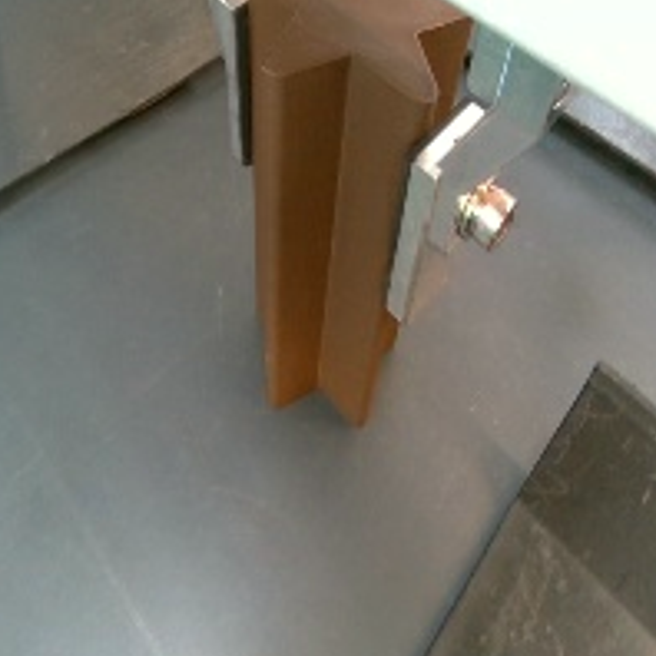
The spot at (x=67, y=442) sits 0.170 metres from the camera.
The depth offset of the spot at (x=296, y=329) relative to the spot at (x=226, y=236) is -0.056 metres.
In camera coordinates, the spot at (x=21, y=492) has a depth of 0.161 metres.
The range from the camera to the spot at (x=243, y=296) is 0.204 metres.
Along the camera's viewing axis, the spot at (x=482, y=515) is 0.172 metres out.
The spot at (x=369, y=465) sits 0.177 metres from the camera.
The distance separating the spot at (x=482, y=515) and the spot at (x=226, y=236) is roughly 0.128 metres.
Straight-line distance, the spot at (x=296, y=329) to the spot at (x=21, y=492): 0.097 metres.
